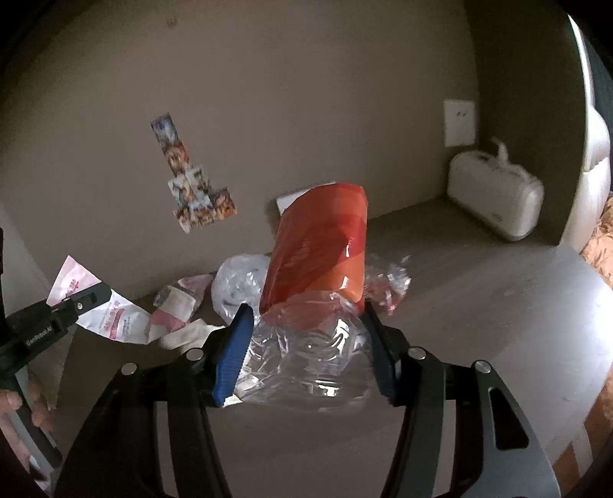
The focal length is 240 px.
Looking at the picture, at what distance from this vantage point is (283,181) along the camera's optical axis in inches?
11.84

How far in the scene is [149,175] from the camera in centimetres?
24.4

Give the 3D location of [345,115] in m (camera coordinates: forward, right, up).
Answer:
(0.266, 0.052, 0.175)

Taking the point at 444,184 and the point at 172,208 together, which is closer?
the point at 172,208

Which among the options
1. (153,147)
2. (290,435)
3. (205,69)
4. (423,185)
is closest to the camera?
(290,435)

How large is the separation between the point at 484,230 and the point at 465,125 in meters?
0.19

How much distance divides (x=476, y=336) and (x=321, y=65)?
350 mm

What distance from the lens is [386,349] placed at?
7.6cm

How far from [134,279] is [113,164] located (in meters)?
0.20

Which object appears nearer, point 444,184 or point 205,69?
point 205,69

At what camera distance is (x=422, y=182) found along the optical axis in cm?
35.4

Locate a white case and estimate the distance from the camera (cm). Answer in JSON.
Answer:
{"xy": [494, 195], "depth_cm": 25.5}

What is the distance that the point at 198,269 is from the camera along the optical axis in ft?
1.13

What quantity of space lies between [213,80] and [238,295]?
247mm

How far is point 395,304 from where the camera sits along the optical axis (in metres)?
0.23

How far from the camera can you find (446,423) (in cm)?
12.9

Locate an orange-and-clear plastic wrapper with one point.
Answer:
(318,245)

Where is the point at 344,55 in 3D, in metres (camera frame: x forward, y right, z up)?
(0.216, 0.049, 0.245)

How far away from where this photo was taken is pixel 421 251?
292 millimetres
